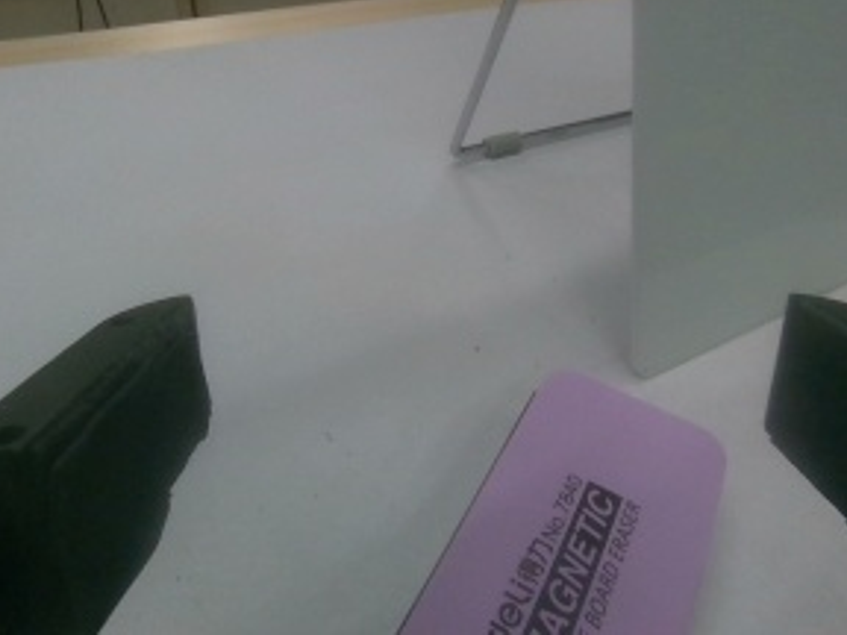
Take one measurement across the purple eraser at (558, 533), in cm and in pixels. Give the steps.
Real size ≈ 5.1 cm
Endpoints: (476, 498), (695, 593)
Apparent size = √((695 - 476)² + (593 - 498)²) = 239 px
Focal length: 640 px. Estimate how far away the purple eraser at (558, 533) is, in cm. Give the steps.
Depth = focal length × real size / apparent size = 640 × 5.1 / 239 = 13.7 cm
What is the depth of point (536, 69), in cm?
40.6
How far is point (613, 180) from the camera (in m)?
0.313
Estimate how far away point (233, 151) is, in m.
0.309
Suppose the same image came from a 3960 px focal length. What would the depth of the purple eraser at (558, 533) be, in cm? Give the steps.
Depth = focal length × real size / apparent size = 3960 × 5.1 / 239 = 84.5 cm
